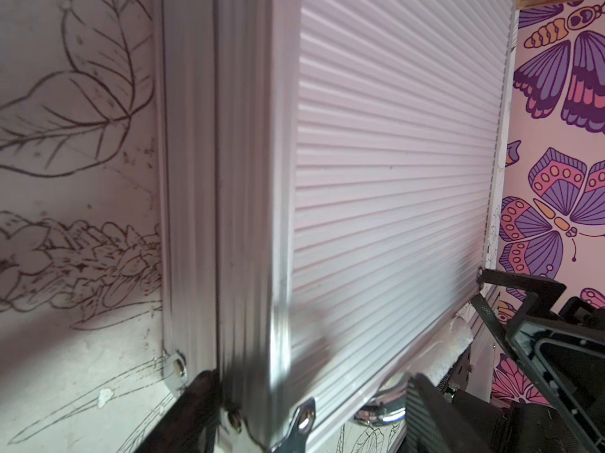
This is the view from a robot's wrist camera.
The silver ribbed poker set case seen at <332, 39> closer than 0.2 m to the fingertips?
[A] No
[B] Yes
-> B
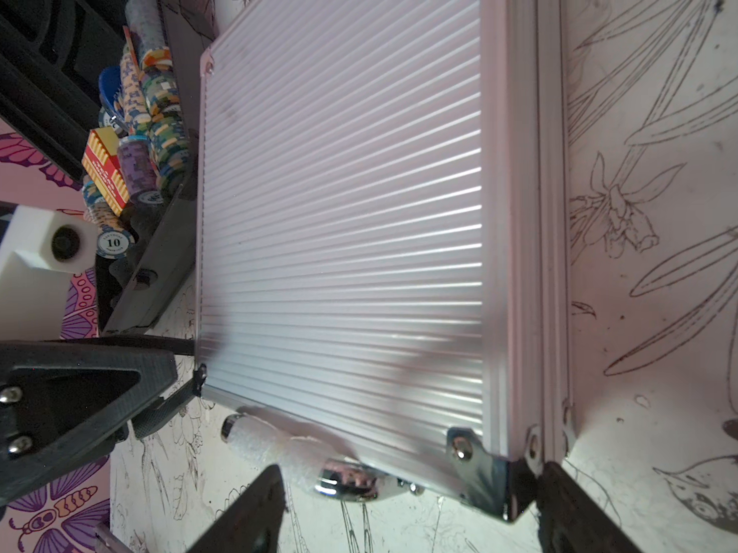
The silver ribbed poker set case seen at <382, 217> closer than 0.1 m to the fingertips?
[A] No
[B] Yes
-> B
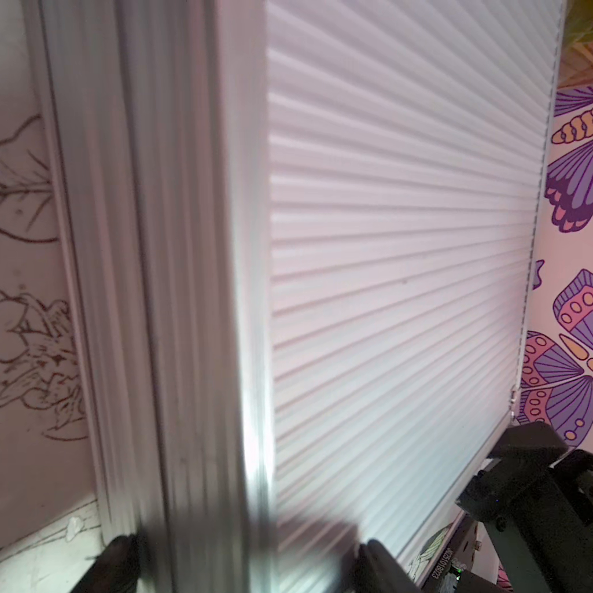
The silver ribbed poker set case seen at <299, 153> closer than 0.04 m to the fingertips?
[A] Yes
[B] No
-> B
